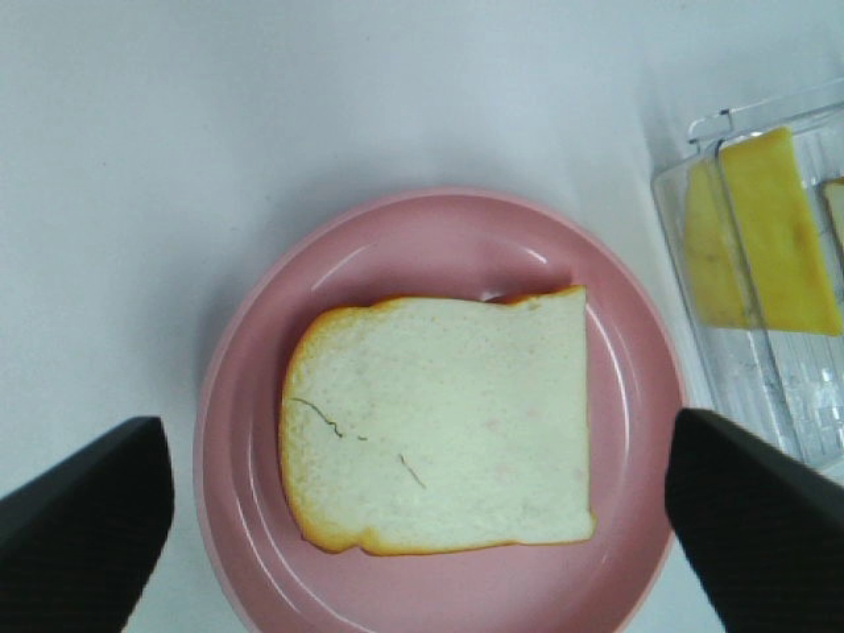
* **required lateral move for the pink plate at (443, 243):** right
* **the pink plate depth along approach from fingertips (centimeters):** 17
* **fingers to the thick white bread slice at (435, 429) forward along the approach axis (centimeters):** 12
